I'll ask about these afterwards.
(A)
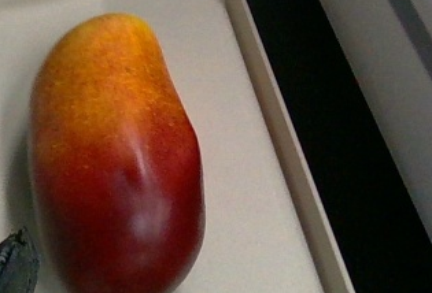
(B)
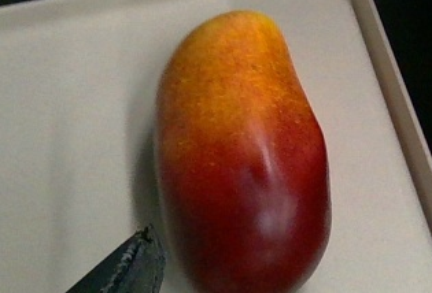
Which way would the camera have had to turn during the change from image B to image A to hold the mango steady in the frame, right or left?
left
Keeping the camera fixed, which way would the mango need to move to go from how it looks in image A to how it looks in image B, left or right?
right
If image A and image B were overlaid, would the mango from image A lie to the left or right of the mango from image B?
left
